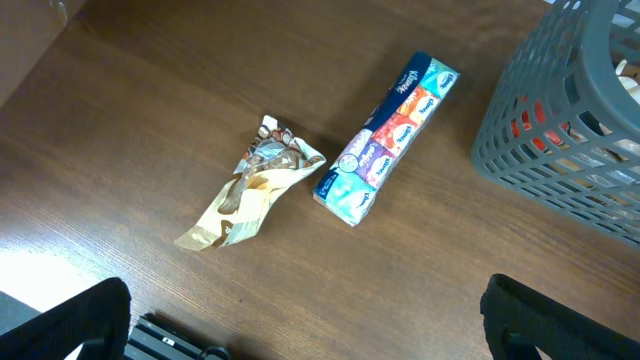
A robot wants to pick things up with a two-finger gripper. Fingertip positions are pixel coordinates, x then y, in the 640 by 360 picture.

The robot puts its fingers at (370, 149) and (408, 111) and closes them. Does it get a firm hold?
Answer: No

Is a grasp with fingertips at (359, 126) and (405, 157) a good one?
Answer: Yes

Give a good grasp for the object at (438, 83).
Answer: [[359, 119], [411, 154]]

